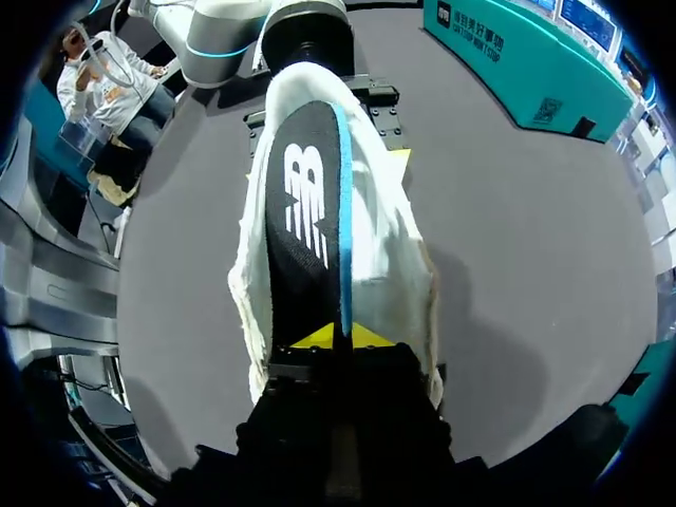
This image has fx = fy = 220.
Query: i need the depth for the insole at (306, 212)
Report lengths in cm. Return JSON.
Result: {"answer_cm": 9.5}
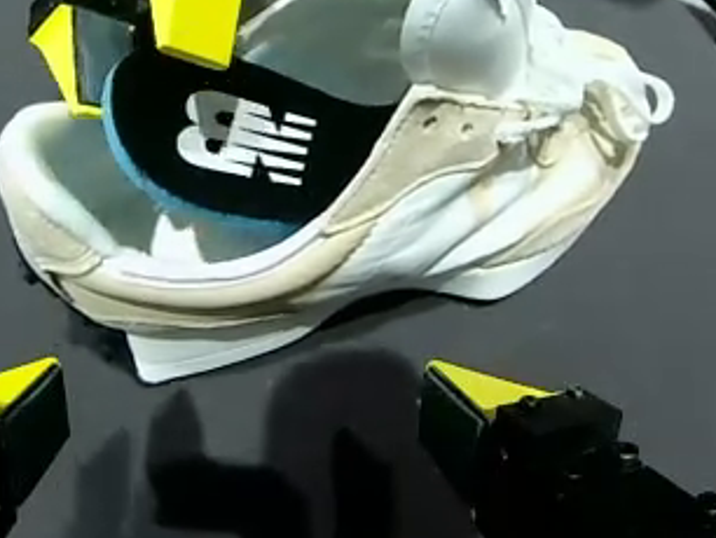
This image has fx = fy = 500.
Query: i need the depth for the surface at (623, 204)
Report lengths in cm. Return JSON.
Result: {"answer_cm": 24.8}
